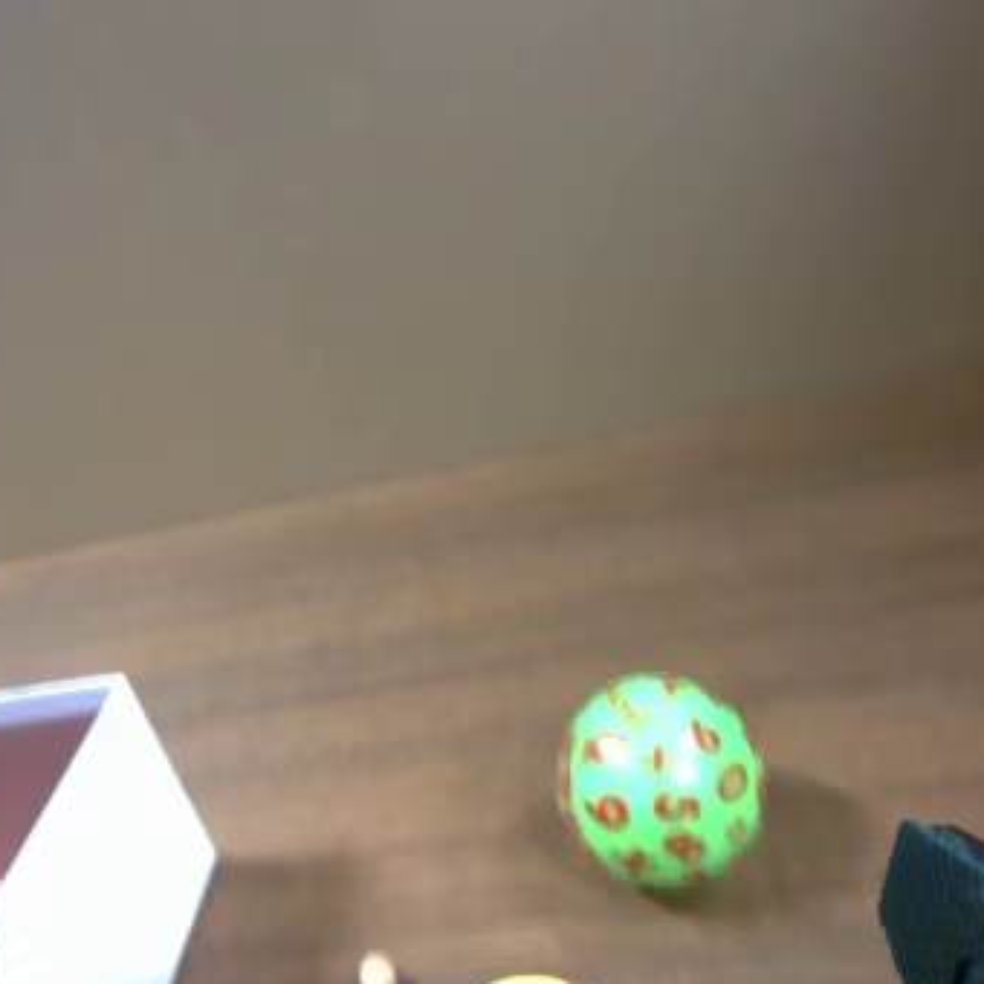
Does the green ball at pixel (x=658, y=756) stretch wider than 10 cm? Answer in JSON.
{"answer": false}
